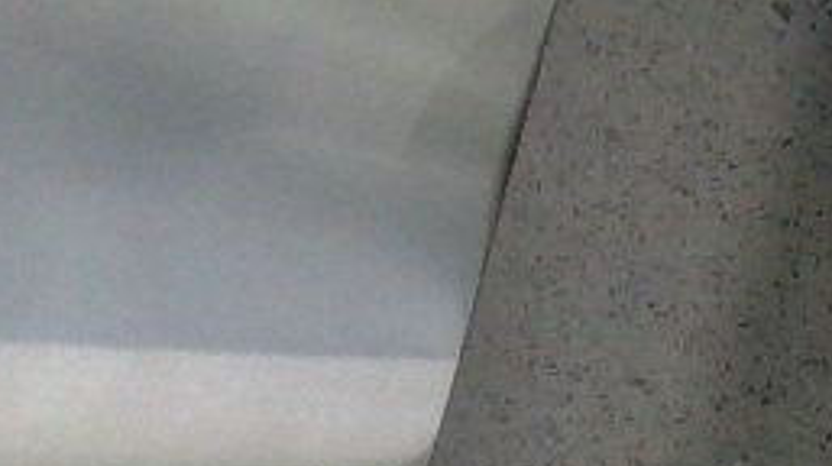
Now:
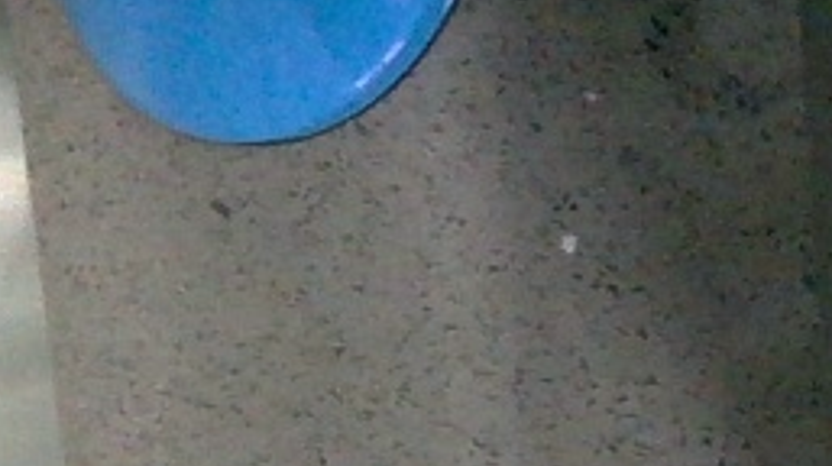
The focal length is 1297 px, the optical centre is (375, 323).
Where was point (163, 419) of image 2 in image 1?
[630, 193]
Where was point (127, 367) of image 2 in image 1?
[611, 136]
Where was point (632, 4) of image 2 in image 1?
out of view
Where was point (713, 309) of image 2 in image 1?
out of view
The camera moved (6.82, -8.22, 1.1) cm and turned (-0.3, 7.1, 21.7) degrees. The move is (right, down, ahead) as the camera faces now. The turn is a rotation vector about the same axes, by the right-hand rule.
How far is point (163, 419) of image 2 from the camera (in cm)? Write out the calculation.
Match in image 1: (630, 193)
Lens distortion: small
Without the rotation = (630, 193) rotated by (0.3, -7.1, -21.7) degrees = (404, 134)
Disparity in y = 134 − 419 = -285 px
Pixels from centre = 134 − 323 = -189 px
Depth = (focal length × move down − pixels from centre × move ahead) / disparity = (1297 × (-8.22) − (-189) × 1.1) / (-285) = (-10661.34 − (-207.9)) / (-285) = -10453.44 / (-285) = 36.7 cm
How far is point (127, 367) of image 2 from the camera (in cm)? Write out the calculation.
Match in image 1: (611, 136)
Lens distortion: small
Without the rotation = (611, 136) rotated by (0.3, -7.1, -21.7) degrees = (366, 88)
Disparity in y = 88 − 367 = -279 px
Pixels from centre = 88 − 323 = -235 px
Depth = (focal length × move down − pixels from centre × move ahead) / disparity = (1297 × (-8.22) − (-235) × 1.1) / (-279) = (-10661.34 − (-258.5)) / (-279) = -10402.84 / (-279) = 37.3 cm
